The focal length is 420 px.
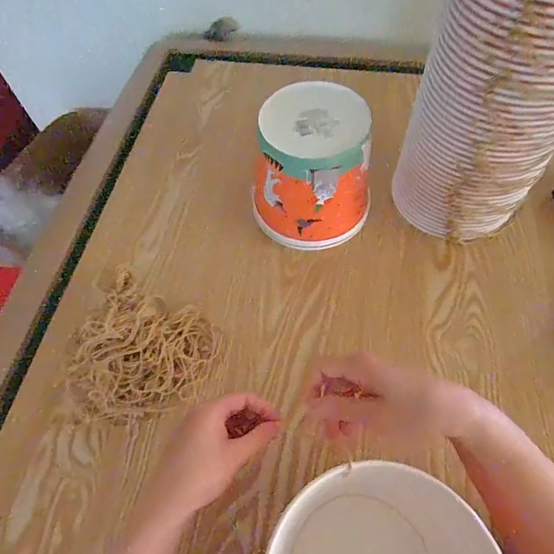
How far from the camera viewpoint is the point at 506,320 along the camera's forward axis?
1.620ft

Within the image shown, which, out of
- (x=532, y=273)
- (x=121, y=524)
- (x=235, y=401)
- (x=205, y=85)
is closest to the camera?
(x=235, y=401)

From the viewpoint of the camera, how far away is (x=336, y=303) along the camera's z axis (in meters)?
0.516

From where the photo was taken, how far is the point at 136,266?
545mm

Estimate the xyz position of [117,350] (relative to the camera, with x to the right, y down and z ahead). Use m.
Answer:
(-0.171, 0.079, 0.447)

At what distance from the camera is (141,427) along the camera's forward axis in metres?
0.443

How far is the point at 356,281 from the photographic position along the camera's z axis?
0.533 m

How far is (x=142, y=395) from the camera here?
44.7cm

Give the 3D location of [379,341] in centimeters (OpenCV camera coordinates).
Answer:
(12.1, 7.7, 49.3)

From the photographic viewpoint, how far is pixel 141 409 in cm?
44.5

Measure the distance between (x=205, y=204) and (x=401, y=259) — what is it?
0.936ft

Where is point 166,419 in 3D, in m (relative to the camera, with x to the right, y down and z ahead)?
(-0.119, 0.153, 0.450)

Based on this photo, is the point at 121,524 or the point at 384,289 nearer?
the point at 121,524

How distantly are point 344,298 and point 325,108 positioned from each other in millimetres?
226

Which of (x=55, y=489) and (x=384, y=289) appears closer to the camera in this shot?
(x=55, y=489)

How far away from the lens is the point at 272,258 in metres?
0.552

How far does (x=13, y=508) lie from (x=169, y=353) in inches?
8.46

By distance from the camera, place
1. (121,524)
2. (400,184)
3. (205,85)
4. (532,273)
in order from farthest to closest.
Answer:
1. (205,85)
2. (400,184)
3. (532,273)
4. (121,524)

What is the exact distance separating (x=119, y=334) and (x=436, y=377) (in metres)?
0.354

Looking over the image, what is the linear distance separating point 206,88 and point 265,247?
1.116 ft

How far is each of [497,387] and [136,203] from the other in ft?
1.692

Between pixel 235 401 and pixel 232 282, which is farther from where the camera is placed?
pixel 232 282

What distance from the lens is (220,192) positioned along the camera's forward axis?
61.3 centimetres
